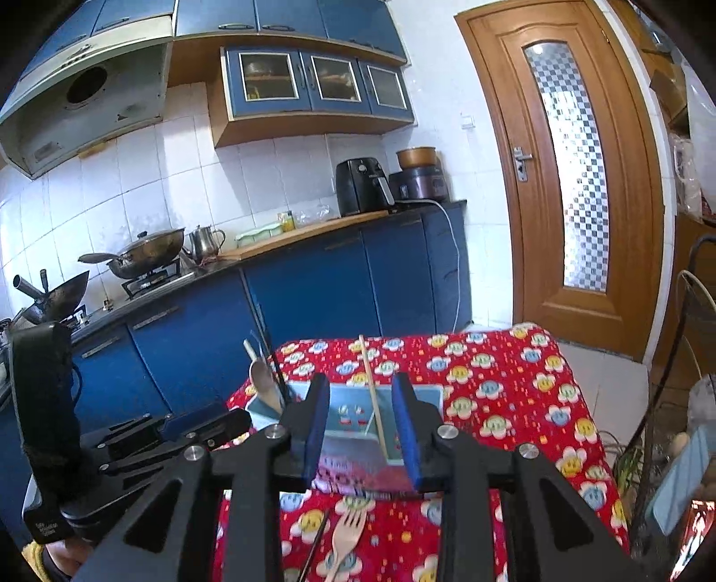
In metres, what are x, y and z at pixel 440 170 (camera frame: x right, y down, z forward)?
(0.447, -0.770, 1.321)

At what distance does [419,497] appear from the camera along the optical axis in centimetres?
22.7

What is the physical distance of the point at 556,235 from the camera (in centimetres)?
107.0

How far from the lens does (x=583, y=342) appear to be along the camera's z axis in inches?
43.55

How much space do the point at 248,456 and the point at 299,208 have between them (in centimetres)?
141.9

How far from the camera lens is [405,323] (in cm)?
125.3

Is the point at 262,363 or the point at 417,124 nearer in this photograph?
the point at 262,363

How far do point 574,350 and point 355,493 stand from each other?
1.47m

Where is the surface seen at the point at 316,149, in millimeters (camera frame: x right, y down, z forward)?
(-235, -897, 1321)

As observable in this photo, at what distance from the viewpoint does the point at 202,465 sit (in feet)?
0.20

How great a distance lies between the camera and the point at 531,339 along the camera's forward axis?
0.42 metres

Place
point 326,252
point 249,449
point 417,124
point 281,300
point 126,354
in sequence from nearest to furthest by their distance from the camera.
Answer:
point 249,449, point 126,354, point 281,300, point 326,252, point 417,124

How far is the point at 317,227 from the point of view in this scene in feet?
2.85

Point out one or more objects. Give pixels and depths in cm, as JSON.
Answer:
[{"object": "red tablecloth", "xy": [506, 390], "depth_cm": 33.5}, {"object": "wooden fork", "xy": [347, 535], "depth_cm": 19.4}]

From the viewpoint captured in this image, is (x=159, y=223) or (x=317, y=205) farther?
(x=317, y=205)

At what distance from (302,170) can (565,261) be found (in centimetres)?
144.8

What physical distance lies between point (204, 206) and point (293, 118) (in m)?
0.55

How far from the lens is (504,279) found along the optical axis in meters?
1.41
